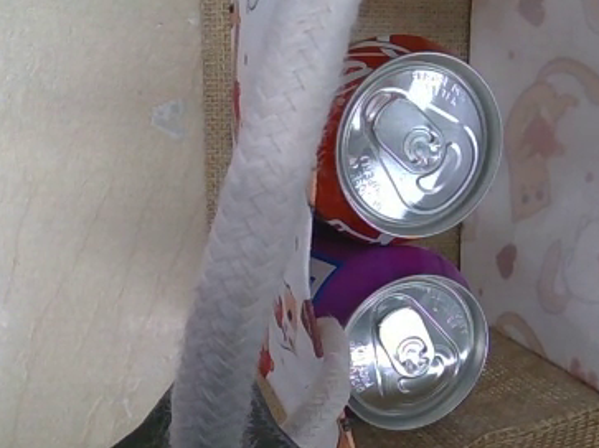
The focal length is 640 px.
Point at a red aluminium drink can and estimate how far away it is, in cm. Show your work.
Position in the image: (411, 142)
Opposite edges: (382, 242), (440, 52)
Apparent size = sqrt((440 - 382)^2 + (242 - 52)^2) = 199 px
Actual size ≈ 5.8 cm
Depth = focal length * actual size / apparent size = 640 * 5.8 / 199 = 18.7 cm
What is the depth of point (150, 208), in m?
0.290
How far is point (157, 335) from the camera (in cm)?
30.7
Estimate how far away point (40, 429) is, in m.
0.305
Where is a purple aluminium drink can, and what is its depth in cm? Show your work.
Position in the image: (403, 305)
Opposite edges: (375, 247), (438, 419)
Apparent size = sqrt((438 - 375)^2 + (419 - 247)^2) = 183 px
Actual size ≈ 6.2 cm
Depth = focal length * actual size / apparent size = 640 * 6.2 / 183 = 21.7 cm
